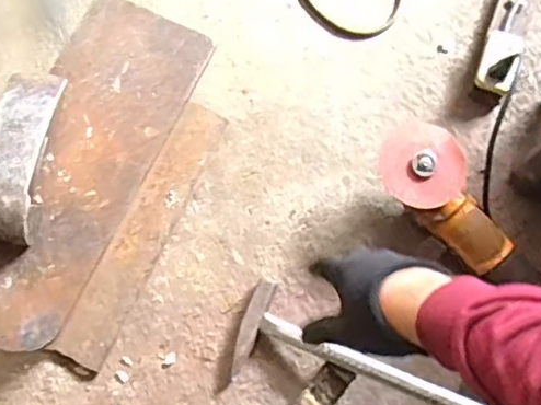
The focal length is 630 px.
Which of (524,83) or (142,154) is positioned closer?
(142,154)

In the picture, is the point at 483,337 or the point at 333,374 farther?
the point at 333,374

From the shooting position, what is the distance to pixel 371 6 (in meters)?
0.888

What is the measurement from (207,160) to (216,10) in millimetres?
214

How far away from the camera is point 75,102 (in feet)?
1.818

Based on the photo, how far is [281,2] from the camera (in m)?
0.886

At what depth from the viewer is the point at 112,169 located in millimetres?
542

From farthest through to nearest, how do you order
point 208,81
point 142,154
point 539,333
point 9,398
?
1. point 208,81
2. point 9,398
3. point 142,154
4. point 539,333

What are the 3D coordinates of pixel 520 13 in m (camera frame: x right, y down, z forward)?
(0.339, -0.257, 0.880)

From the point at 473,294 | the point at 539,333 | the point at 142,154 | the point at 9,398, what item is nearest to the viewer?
the point at 539,333

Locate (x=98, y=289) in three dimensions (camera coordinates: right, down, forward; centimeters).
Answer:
(-20.9, 10.5, 75.8)

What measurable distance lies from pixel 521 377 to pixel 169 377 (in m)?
0.467

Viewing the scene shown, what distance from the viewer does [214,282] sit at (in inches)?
30.74

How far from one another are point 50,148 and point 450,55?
57.5 cm

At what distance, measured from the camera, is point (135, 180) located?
54.1 cm

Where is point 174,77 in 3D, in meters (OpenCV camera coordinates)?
(-0.086, -0.113, 0.565)

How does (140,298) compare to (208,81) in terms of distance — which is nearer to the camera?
(140,298)

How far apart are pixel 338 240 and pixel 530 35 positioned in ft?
1.306

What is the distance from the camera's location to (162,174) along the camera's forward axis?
31.37 inches

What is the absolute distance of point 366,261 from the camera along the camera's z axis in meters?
0.543

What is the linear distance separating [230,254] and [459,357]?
411 millimetres

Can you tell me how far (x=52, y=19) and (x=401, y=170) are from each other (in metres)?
0.515

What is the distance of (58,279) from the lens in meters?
0.503
